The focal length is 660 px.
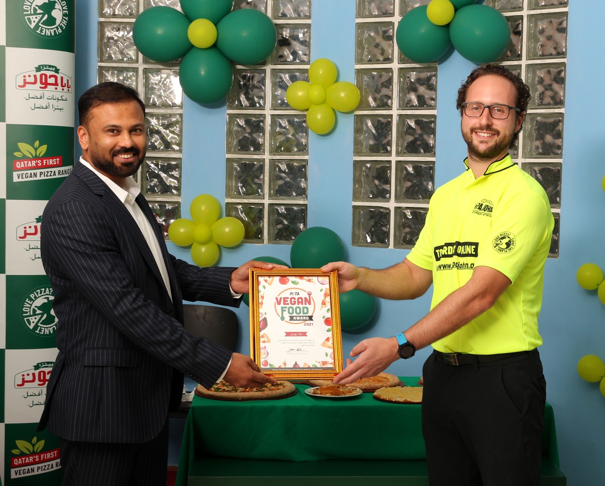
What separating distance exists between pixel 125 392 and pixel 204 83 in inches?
86.5

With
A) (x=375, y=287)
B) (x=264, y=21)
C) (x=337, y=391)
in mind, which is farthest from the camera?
(x=264, y=21)

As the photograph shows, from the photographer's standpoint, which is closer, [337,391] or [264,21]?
[337,391]

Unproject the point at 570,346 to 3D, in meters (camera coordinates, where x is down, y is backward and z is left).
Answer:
(0.60, -3.78, -1.55)

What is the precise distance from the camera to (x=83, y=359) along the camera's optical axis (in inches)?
81.0

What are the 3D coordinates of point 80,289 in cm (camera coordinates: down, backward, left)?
(15, -206, 70)

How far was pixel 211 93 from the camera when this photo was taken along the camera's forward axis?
12.5 feet

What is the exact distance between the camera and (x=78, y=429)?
2.03 meters

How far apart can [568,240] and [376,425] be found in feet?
5.28

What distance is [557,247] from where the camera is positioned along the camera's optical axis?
3.78m

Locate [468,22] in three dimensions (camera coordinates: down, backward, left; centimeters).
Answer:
(-117, -348, -88)

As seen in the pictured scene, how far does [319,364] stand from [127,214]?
84 cm

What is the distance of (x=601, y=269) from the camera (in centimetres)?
362

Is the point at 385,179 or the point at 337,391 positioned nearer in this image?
the point at 337,391

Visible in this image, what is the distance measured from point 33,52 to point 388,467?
2793 millimetres

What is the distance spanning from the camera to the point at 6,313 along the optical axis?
351cm

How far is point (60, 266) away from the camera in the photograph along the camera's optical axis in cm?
209

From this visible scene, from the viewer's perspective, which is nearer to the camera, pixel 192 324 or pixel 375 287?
pixel 375 287

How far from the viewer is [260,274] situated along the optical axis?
8.01 ft

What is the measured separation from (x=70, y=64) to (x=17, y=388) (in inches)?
71.0

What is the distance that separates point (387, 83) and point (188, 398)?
2241 millimetres

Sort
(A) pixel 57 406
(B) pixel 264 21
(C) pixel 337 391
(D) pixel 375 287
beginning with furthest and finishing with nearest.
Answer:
(B) pixel 264 21, (C) pixel 337 391, (D) pixel 375 287, (A) pixel 57 406

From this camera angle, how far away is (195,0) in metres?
3.74
